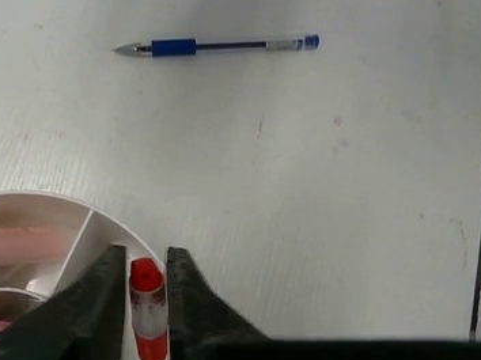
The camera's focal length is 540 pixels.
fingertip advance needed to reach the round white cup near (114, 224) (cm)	5.6
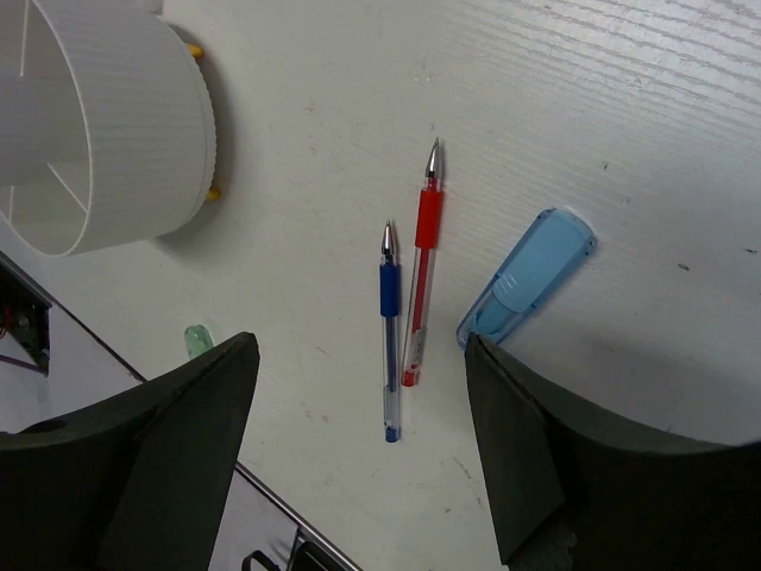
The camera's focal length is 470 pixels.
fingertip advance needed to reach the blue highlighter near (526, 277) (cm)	5.7
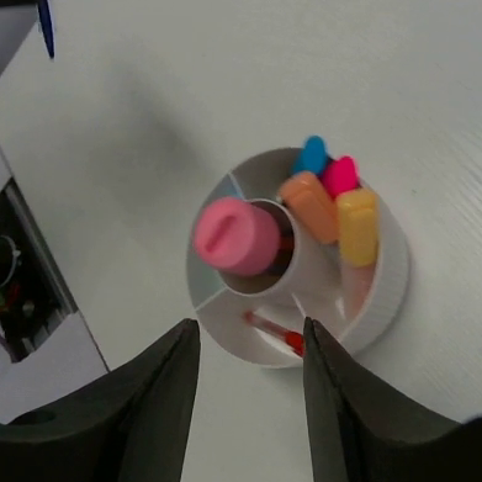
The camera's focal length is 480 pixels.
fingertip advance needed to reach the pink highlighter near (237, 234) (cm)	10.3
